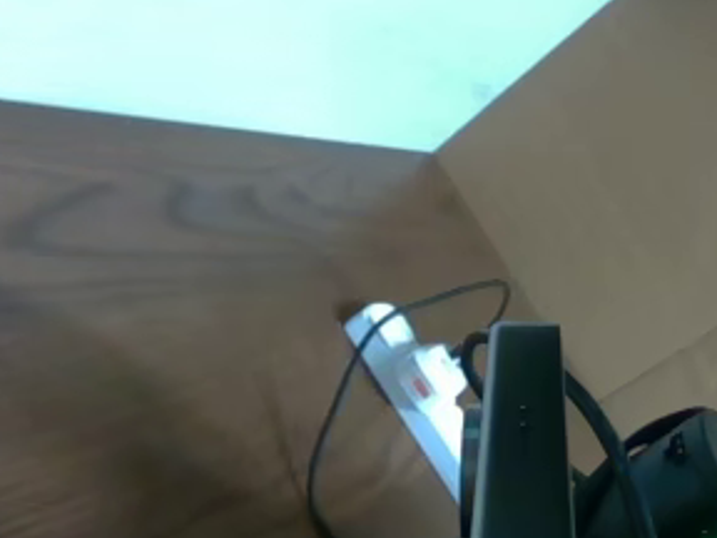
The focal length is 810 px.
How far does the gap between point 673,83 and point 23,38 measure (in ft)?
2.33

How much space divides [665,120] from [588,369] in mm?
337

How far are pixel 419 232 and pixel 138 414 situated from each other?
51.6 centimetres

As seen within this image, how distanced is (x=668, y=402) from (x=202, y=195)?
2.068 feet

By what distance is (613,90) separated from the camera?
0.99 metres

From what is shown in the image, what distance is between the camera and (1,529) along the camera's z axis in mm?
406

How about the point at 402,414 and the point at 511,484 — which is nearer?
the point at 511,484

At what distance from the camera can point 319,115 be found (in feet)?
2.85

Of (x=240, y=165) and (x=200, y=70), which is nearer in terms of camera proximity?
(x=200, y=70)

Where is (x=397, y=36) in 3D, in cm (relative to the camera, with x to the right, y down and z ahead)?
(4.0, -22.3, 79.8)

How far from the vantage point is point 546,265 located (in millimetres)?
1059

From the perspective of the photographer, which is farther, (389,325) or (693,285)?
(693,285)

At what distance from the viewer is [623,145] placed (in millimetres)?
991

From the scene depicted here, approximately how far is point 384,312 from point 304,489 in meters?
0.21

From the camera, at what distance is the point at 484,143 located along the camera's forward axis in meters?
1.09

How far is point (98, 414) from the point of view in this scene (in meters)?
0.48

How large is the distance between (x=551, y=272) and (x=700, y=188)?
0.738ft

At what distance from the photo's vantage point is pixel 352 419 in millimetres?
651

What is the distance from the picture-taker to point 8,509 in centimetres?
41.5

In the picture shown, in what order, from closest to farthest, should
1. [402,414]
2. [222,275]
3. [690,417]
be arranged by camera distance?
[690,417], [222,275], [402,414]

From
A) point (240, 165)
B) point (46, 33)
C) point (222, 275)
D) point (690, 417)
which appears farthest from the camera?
point (240, 165)

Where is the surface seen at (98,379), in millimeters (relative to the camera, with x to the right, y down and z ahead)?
(-144, 64, 500)

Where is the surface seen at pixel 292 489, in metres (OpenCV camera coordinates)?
(-0.041, 0.147, 0.554)
